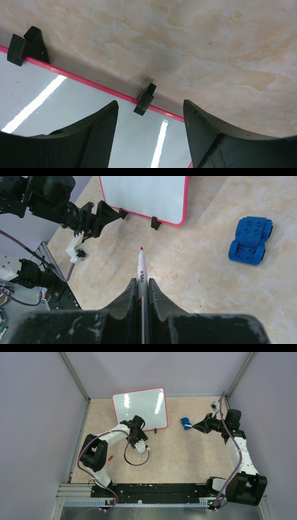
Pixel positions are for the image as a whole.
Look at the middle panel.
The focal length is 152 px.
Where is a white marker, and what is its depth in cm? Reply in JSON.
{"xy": [141, 265], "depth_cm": 15.7}
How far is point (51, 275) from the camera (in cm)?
60.7
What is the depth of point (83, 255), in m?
0.391
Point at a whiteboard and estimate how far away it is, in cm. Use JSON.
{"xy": [147, 193], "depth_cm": 40.3}
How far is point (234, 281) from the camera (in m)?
0.304
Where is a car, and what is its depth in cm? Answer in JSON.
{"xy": [250, 239], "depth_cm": 28.1}
